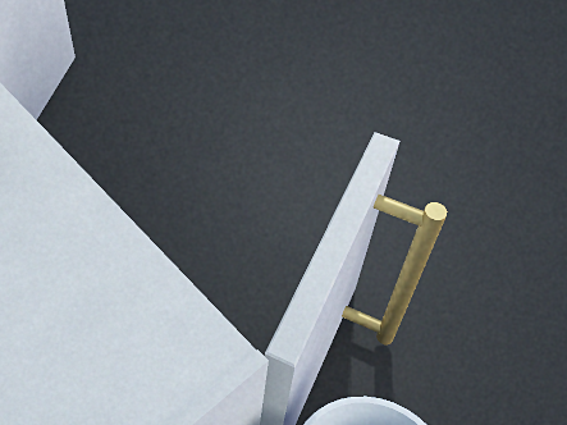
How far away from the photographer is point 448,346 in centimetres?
51.3

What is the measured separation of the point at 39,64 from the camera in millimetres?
574

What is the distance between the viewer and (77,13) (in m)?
0.679

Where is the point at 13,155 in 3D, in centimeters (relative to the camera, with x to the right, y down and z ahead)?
(-14.0, -2.9, 37.4)

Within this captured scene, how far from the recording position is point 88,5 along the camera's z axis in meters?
0.686

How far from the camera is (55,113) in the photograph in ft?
1.985

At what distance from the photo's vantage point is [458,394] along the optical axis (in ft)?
1.619

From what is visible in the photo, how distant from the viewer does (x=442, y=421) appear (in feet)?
1.583

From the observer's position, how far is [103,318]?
1.069 feet

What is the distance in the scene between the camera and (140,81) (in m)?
0.633
